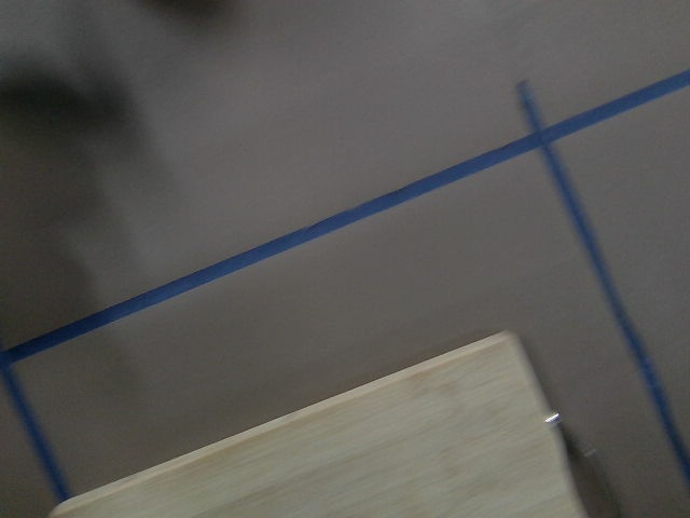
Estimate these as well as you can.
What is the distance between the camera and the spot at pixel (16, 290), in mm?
341

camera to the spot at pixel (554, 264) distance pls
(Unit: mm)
338

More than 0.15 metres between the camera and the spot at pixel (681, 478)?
yes

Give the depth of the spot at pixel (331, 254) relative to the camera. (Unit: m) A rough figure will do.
0.34

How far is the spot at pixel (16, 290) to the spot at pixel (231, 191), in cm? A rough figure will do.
16

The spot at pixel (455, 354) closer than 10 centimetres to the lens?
no

